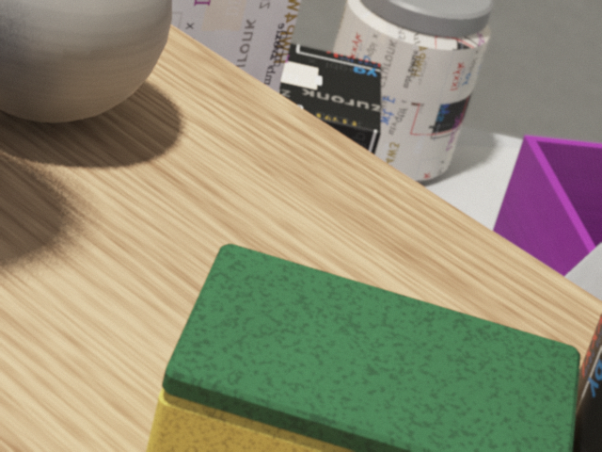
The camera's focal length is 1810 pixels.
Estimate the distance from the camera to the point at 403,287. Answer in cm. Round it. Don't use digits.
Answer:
forty-nine centimetres
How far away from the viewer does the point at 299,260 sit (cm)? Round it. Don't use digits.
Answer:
forty-nine centimetres
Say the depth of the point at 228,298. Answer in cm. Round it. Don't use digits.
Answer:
thirty-nine centimetres
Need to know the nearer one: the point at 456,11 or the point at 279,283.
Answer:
the point at 279,283
